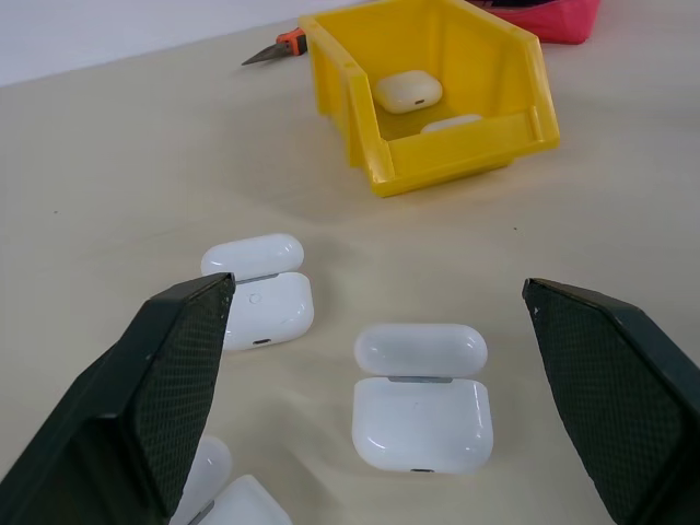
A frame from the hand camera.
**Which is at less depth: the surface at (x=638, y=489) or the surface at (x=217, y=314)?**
That would be the surface at (x=638, y=489).

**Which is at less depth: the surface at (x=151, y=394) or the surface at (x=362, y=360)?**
That would be the surface at (x=151, y=394).

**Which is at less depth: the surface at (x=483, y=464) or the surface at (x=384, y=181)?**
That would be the surface at (x=483, y=464).

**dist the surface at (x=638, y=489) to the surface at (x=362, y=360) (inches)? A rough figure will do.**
approx 4 in

